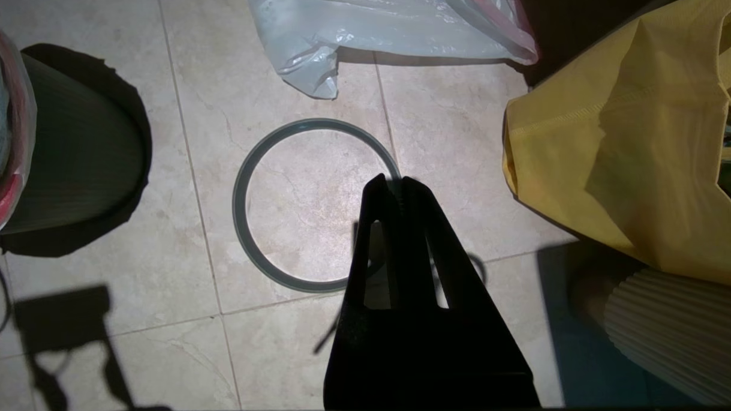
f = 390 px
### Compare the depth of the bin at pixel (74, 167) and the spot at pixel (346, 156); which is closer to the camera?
bin at pixel (74, 167)

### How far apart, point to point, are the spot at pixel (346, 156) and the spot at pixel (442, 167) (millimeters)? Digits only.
146

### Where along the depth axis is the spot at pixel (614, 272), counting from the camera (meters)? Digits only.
0.514

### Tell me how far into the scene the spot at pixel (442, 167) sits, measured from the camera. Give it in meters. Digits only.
0.582

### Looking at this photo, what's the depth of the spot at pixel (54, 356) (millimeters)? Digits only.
591

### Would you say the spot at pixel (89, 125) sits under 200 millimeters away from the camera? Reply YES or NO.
NO

